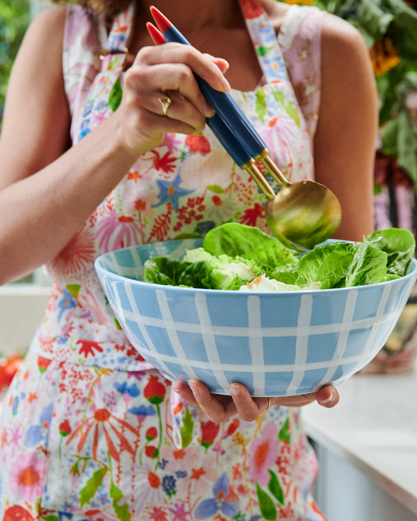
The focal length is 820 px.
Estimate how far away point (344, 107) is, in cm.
89.9
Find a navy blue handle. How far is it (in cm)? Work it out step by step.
Position in the image: (224, 113)
Edges: (169, 28), (254, 156)
Span in the image = sqrt((254 - 169)^2 + (156 - 28)^2) = 154 px
True span ≈ 12.6 cm
Distance from the camera = focal length * true span / span in the image = 820 * 12.6 / 154 = 67.1 cm
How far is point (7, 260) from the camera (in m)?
0.800
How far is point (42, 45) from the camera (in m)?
0.879
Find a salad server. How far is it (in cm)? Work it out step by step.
Position in the image: (247, 147)
Edges: (151, 7), (322, 241)
Span in the image = sqrt((322 - 151)^2 + (241 - 7)^2) = 290 px
True span ≈ 25.9 cm
Distance from the camera = focal length * true span / span in the image = 820 * 25.9 / 290 = 73.2 cm
